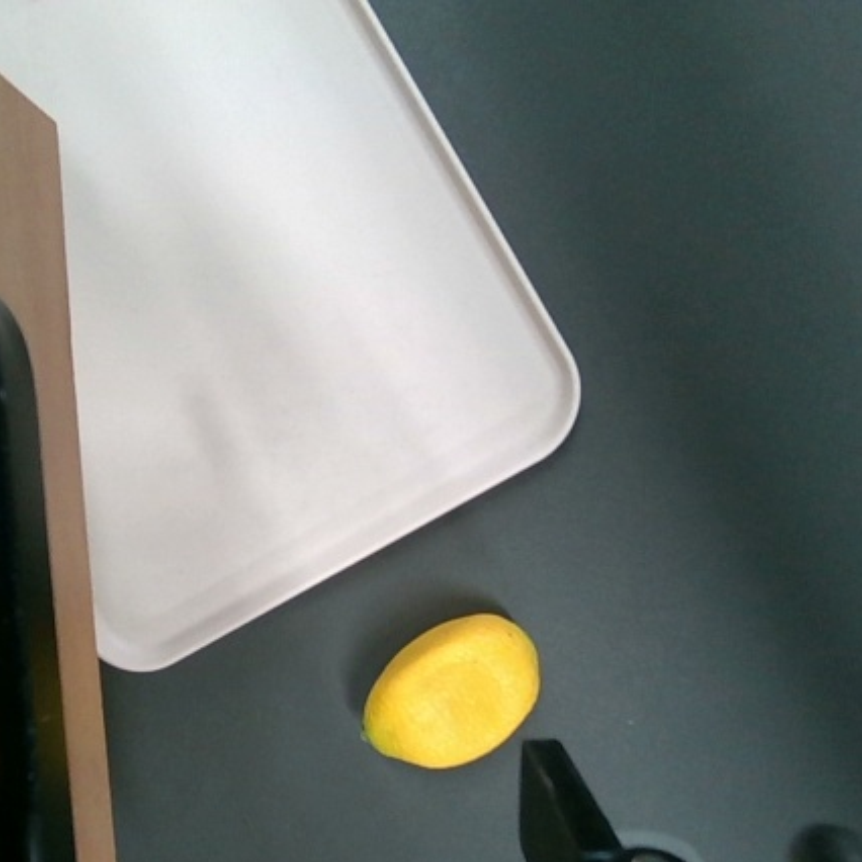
Q: Based on the wrist camera image, which vertical direction must the end effector shift to point directly at the handle? up
Operator question: is the lemon on the right of the gripper? True or false? true
Do I correct left or right to get aligned with the handle? left
what depth is the lemon at
(Unit: inches) Round it. Digits only. 13
